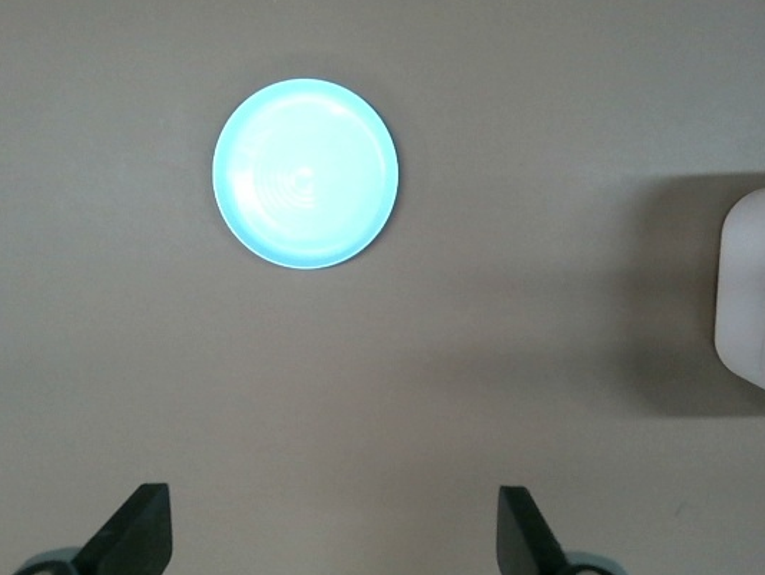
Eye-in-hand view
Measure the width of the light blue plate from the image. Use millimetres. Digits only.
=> 186
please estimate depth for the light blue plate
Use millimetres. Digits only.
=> 566
